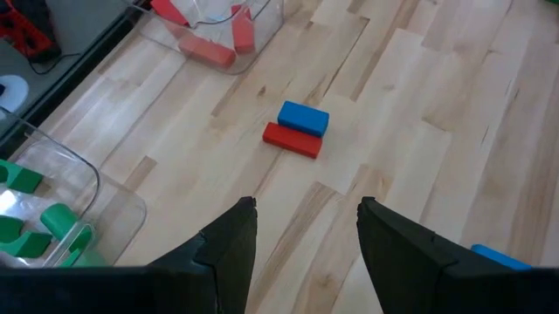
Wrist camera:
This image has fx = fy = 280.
Input: On which side of the green block @ [22, 180] do the gripper's jaws appear in the photo, left or right? Return JSON.
Output: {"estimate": "right"}
Input: The green block @ [22, 180] is the target. Which way does the red block @ [282, 136] have to move in the image to reach it, right or left? Return JSON.
Output: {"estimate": "left"}
Input: To place the green block @ [22, 180] at the blue block @ [300, 117], which direction across the image would it travel, left or right? Return JSON.
Output: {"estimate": "right"}
Input: Image-space vertical direction of the blue block @ [300, 117] relative to the green block @ [22, 180]: up or down? Return JSON.
Output: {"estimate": "up"}
